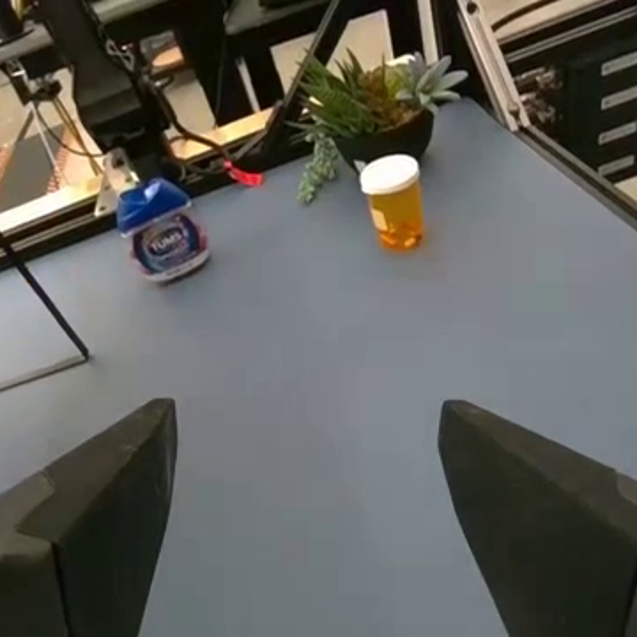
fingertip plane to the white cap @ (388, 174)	36.3cm.
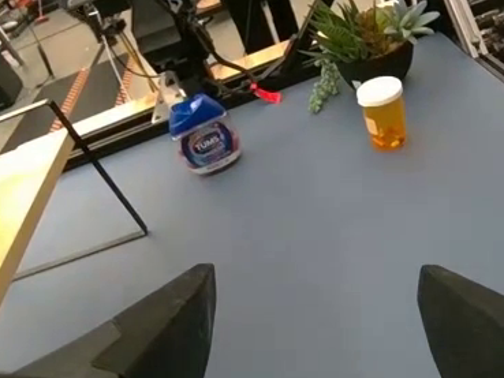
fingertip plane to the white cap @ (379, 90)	36.4cm.
